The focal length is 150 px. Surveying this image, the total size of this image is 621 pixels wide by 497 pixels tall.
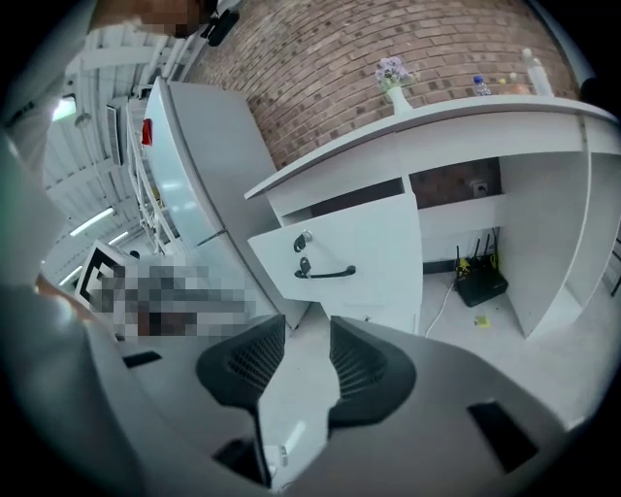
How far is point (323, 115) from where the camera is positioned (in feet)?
2.05

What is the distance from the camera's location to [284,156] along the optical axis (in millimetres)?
847

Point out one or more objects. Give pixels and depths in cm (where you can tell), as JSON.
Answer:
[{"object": "black router", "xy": [480, 278]}, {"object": "handle", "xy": [325, 274], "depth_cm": 24.3}]

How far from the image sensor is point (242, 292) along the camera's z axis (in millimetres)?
676

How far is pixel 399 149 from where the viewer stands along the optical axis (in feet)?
0.66

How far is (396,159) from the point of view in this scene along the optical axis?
21.1 centimetres

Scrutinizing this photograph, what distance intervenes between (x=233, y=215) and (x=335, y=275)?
535mm

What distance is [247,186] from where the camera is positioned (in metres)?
0.66

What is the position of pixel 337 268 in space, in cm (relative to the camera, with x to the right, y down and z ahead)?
(4.6, 3.6, 23.0)

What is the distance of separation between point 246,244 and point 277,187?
359 millimetres

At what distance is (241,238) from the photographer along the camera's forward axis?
1.966 ft

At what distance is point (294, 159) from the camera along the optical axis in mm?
829

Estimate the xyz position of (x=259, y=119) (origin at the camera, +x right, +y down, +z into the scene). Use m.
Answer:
(-0.322, -0.837, 0.771)

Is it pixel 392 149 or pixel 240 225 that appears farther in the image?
pixel 240 225

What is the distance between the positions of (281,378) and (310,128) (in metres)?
1.29

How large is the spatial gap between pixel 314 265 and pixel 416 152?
0.27 meters

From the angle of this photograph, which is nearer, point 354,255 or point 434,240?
point 354,255

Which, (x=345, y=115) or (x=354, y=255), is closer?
(x=354, y=255)
